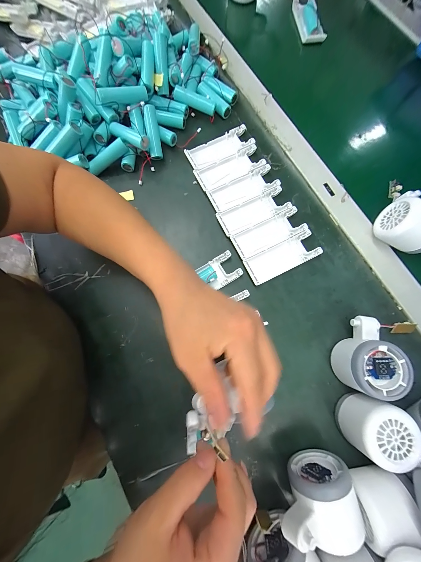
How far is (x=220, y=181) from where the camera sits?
0.312 metres

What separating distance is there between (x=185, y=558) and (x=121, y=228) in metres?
0.237

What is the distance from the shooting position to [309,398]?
0.837ft

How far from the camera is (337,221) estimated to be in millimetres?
302

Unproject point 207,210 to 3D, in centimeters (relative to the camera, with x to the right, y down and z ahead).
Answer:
(-0.4, -10.1, 29.9)

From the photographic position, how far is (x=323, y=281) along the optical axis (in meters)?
0.284

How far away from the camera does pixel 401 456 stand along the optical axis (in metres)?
0.197

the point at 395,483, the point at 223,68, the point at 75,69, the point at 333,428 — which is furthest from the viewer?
the point at 223,68

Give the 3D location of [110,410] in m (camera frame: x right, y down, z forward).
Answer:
(-0.117, 0.152, 0.244)

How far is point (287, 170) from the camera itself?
32.0 cm

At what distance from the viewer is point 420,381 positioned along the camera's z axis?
25.0cm

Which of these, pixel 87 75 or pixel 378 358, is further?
pixel 87 75

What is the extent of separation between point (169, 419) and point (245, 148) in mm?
388

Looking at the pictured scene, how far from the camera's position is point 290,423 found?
247 millimetres

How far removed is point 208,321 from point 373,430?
0.681 feet

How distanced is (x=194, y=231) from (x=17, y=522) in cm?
30.4

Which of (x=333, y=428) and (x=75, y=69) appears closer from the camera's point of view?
(x=333, y=428)

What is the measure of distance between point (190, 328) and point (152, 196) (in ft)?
0.825

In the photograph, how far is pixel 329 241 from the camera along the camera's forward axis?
11.66 inches

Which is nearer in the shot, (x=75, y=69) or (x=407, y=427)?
(x=407, y=427)

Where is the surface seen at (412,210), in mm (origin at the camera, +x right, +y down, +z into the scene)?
(240, -83, 247)

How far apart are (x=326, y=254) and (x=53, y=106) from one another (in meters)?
0.428

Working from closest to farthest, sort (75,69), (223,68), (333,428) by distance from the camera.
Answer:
(333,428)
(75,69)
(223,68)
